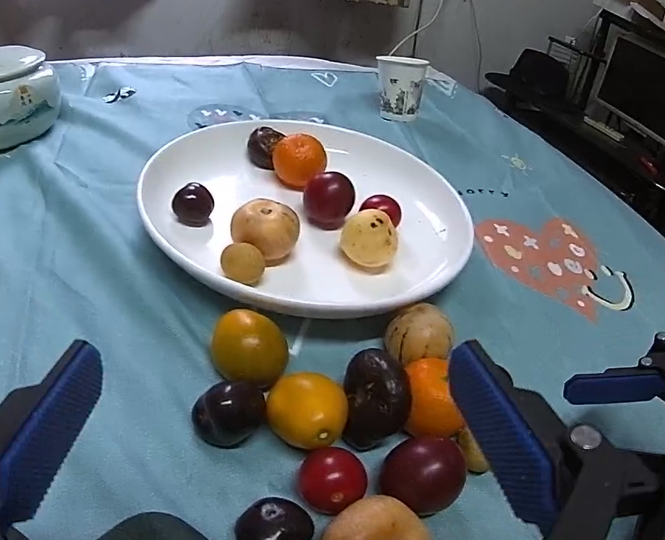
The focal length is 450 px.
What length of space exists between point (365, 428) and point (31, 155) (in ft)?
1.206

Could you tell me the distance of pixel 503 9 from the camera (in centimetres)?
124.5

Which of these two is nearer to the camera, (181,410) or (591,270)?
(181,410)

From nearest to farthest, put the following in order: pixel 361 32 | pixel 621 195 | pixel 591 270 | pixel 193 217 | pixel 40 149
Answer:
pixel 193 217, pixel 40 149, pixel 591 270, pixel 621 195, pixel 361 32

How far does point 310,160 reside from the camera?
36.1 cm

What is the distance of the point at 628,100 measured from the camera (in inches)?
50.12

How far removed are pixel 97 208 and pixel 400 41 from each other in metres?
1.178

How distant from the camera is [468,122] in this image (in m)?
0.611

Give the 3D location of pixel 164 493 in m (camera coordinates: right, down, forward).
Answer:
(-0.069, 0.101, 0.168)

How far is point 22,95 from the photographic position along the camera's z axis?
0.319 metres

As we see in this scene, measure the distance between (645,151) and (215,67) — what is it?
1.207m

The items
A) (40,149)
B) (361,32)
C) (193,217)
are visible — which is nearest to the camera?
(193,217)

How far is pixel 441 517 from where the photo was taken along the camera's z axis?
0.189 meters

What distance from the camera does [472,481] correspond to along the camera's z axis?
20.7 centimetres

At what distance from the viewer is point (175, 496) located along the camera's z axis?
0.168 metres

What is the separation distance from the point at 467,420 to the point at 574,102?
165.2 cm

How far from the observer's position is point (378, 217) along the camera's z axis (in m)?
0.295

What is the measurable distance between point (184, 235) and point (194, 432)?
0.151 meters

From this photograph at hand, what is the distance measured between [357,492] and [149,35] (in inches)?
44.79

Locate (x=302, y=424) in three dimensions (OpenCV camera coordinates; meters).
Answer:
(-0.011, 0.068, 0.186)

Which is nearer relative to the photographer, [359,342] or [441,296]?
[359,342]

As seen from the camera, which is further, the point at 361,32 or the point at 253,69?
the point at 361,32

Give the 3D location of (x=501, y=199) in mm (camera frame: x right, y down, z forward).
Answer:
(182, -70, 448)
